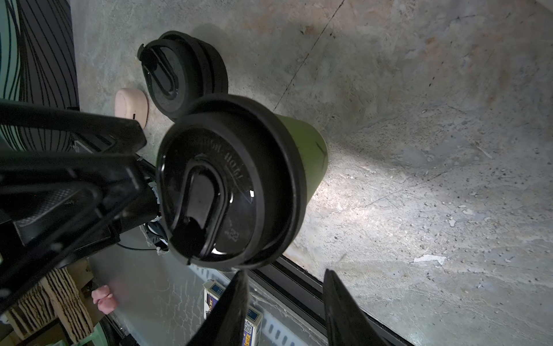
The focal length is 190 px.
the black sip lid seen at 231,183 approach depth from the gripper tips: 0.011m
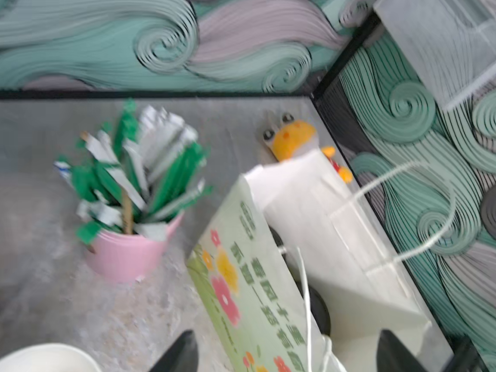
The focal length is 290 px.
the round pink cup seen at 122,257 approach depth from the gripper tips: 0.201m
